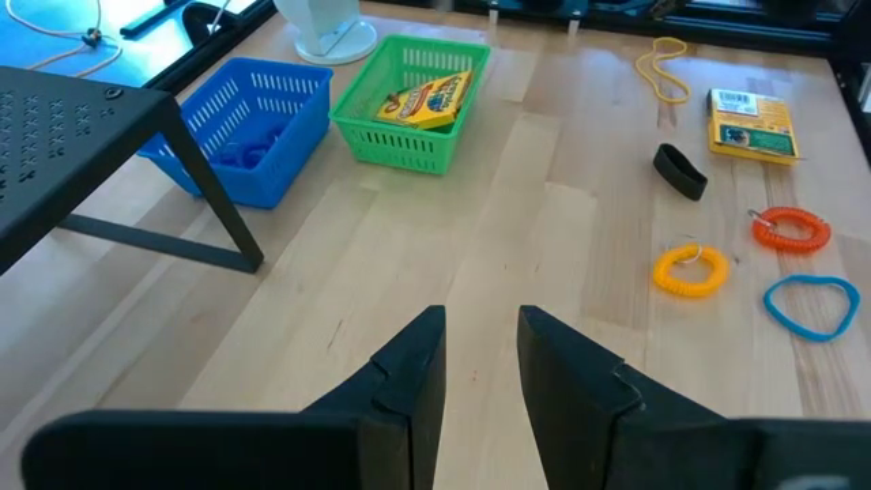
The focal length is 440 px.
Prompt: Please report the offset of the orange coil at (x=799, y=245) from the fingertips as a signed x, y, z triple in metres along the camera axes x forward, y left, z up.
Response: 0.231, -0.271, 0.022

